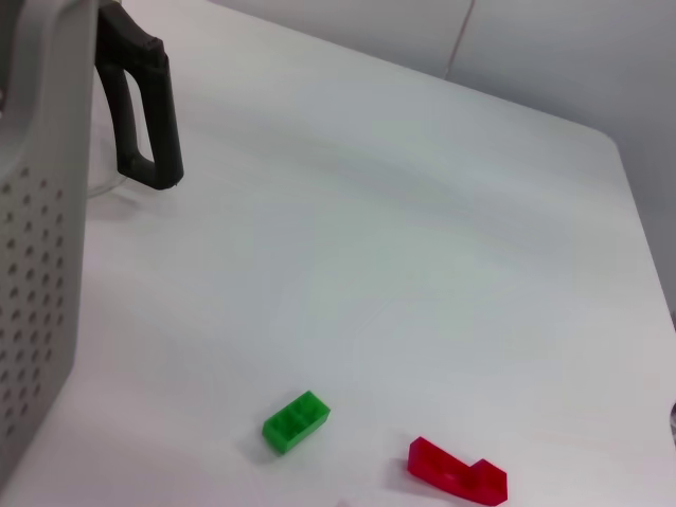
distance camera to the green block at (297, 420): 31.4 cm
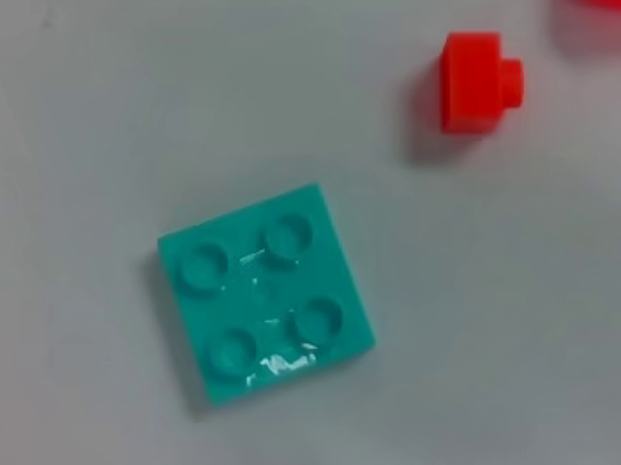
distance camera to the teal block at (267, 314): 19.3 cm
